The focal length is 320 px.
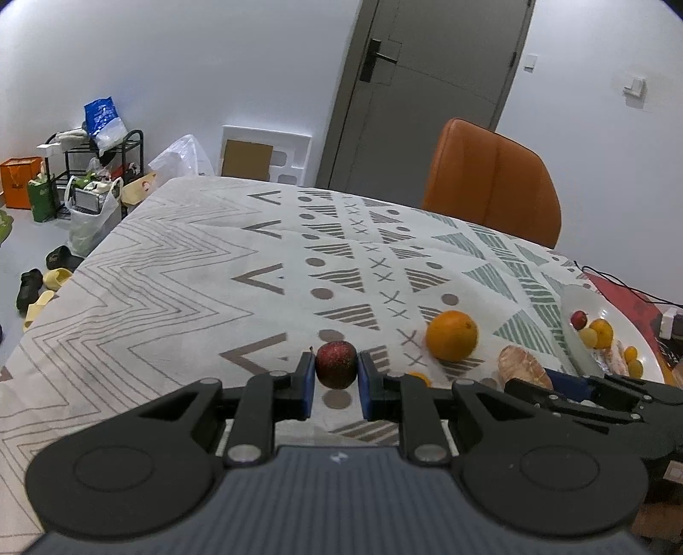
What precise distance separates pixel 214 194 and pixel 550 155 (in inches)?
53.40

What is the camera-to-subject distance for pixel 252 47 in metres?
1.142

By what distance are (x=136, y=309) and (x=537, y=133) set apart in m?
1.594

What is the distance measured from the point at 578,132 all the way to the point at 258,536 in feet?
4.734

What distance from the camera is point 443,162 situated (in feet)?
2.000

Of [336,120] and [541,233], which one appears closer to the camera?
[541,233]

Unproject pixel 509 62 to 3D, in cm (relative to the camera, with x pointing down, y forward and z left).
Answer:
(-119.3, 120.3, -91.6)

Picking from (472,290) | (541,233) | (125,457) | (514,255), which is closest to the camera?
(125,457)

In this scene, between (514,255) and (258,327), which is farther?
(514,255)

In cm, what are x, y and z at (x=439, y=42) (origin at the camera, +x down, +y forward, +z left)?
(-119.3, 116.3, -49.3)

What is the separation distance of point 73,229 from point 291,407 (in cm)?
166.8

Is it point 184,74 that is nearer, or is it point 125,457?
point 125,457

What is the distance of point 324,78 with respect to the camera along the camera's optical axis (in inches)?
50.35

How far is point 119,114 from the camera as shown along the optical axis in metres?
1.215

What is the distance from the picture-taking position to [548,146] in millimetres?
1070

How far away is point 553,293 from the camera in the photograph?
0.370 meters

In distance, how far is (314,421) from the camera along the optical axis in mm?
172

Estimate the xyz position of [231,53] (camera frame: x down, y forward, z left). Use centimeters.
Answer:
(-109.7, 114.7, 50.6)

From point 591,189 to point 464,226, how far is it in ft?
2.853

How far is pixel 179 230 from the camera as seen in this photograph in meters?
0.287

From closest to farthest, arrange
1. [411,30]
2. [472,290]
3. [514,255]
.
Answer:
[472,290], [514,255], [411,30]

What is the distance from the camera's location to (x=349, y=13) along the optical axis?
1.073 meters

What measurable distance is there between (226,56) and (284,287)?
4.902 ft
